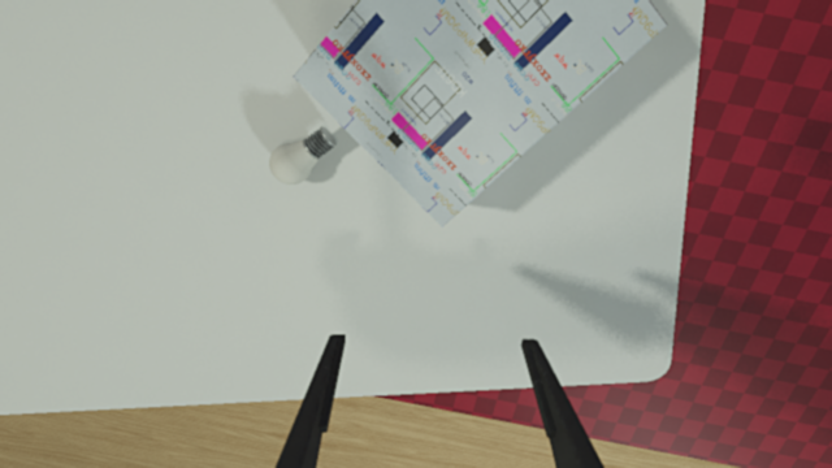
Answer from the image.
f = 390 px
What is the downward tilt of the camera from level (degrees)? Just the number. 71
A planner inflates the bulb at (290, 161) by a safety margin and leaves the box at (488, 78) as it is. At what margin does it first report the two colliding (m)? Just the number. 0.018
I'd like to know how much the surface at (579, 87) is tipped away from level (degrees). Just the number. 0
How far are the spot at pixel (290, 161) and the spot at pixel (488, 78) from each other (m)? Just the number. 0.118
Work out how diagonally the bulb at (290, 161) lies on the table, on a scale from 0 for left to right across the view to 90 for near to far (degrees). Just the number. 34
